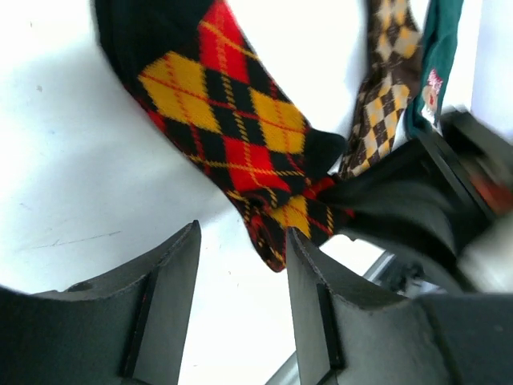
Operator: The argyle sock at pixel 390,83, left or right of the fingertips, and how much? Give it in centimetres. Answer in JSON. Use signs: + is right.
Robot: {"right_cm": 13.1}
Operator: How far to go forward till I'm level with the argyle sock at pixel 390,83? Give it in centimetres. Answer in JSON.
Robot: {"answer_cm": 18.8}
